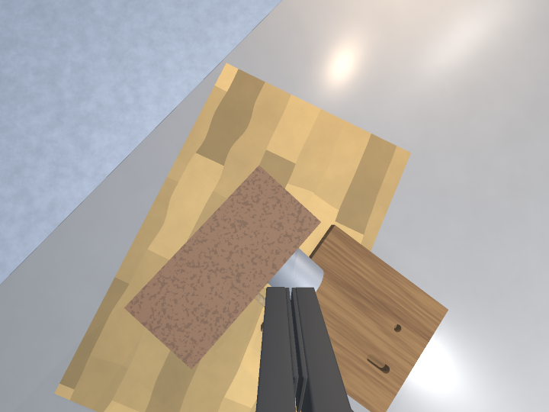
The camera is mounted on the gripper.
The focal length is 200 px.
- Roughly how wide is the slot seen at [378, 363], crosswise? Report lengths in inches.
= 0.4
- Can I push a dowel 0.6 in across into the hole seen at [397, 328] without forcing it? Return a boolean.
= false
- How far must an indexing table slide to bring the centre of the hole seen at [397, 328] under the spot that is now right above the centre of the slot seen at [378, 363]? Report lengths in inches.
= 2.2
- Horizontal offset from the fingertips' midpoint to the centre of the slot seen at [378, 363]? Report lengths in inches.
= 8.9
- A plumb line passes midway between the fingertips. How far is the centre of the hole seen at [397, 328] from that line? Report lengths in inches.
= 8.6
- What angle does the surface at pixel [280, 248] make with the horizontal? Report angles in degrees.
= 0
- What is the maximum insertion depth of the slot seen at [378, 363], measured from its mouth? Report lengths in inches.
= 0.4
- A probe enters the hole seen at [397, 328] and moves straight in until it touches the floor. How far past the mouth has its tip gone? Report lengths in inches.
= 0.4
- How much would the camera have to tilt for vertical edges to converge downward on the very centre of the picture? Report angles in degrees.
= 5
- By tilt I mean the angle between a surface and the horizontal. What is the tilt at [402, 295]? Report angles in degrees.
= 0
